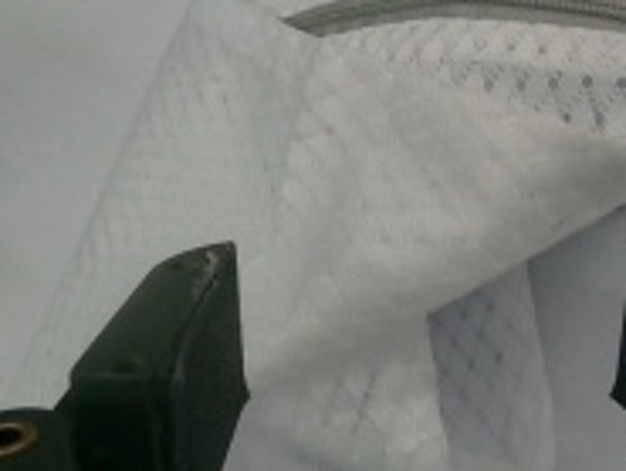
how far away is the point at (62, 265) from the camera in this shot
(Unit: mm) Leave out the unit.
250
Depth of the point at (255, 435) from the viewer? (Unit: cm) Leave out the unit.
16.4
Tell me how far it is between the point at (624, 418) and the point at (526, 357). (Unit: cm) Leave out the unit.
2.6
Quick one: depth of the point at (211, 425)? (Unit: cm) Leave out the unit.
8.4
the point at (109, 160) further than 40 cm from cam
No
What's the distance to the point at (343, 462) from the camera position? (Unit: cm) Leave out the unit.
15.9
